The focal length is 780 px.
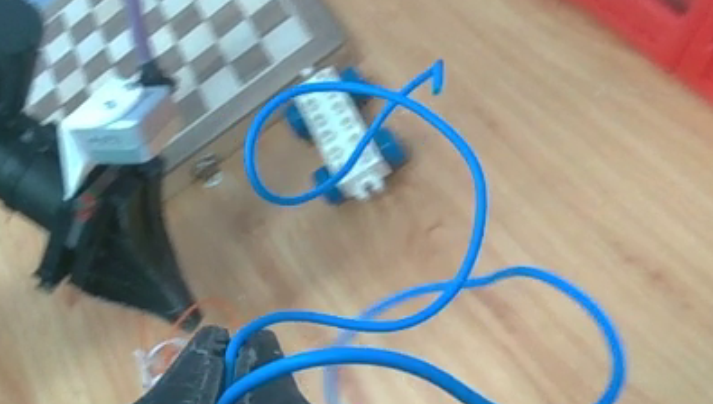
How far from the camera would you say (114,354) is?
0.565 metres

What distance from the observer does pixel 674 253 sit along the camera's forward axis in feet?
1.458

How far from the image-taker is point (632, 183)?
0.472 metres

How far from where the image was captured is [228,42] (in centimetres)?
62.6

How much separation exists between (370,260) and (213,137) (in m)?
0.164

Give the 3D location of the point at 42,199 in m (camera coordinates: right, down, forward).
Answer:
(-0.185, -0.002, 0.438)

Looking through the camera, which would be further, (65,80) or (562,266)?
(65,80)

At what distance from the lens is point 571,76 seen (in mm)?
518

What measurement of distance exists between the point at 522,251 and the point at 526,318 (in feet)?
0.138

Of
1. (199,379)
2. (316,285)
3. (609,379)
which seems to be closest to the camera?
(199,379)

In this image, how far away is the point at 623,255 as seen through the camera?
17.89 inches

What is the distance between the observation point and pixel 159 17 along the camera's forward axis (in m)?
0.676

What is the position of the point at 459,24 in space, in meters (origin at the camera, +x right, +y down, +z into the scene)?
(0.071, -0.125, 0.573)

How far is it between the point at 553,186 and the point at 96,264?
0.283 metres

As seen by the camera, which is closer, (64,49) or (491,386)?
(491,386)

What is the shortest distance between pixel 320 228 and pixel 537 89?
0.553 ft

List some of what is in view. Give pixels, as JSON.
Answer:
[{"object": "blue cable", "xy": [481, 195]}]

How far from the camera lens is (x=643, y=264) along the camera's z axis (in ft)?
1.471
